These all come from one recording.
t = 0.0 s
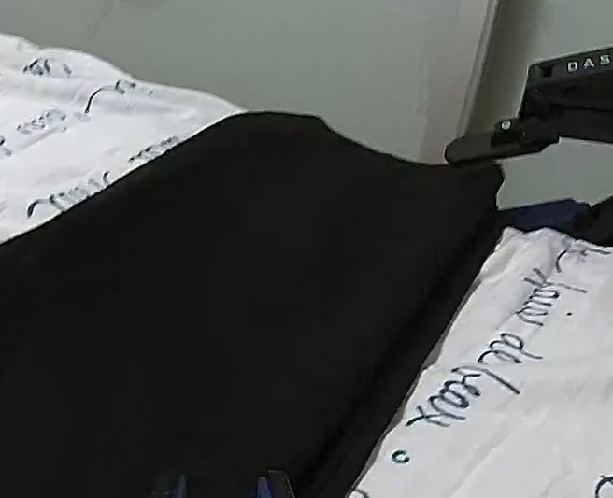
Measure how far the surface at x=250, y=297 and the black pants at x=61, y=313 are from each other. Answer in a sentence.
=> The segment joining the surface at x=250, y=297 and the black pants at x=61, y=313 has a length of 69 mm.
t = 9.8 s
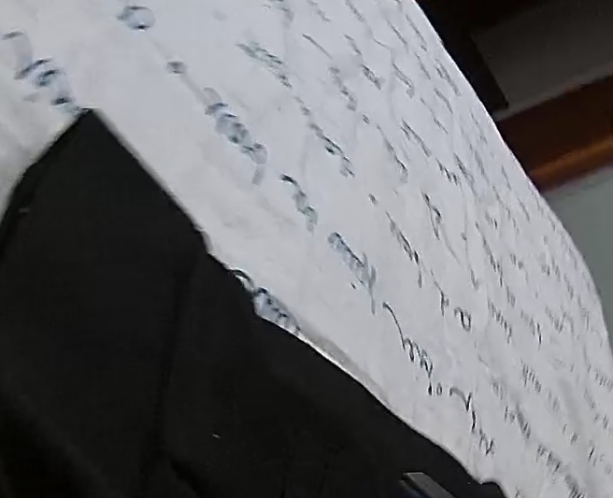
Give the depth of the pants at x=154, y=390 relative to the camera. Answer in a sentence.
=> In camera coordinates, the pants at x=154, y=390 have a depth of 155 mm.
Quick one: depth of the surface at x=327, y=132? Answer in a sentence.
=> From where the picture was taken, the surface at x=327, y=132 is about 345 mm away.
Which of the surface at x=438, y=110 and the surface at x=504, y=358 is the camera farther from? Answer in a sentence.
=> Comparing the surface at x=438, y=110 with the surface at x=504, y=358, the object at greater depth is the surface at x=438, y=110.
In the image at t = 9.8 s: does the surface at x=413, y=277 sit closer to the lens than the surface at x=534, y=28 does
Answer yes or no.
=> Yes.
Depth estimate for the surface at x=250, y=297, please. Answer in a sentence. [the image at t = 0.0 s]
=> Measured from the camera, the surface at x=250, y=297 is 255 mm away.
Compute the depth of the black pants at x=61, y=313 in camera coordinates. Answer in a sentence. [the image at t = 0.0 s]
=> Judging by eye, the black pants at x=61, y=313 are 233 mm from the camera.
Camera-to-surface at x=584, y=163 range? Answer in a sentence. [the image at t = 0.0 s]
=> Looking through the camera, the surface at x=584, y=163 is about 620 mm away.
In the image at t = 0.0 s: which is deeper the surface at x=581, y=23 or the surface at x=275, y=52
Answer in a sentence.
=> Of the two, the surface at x=581, y=23 and the surface at x=275, y=52, the farther is the surface at x=275, y=52.
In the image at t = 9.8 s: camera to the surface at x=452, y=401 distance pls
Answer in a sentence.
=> Seen from the camera, the surface at x=452, y=401 lies at a depth of 356 mm.
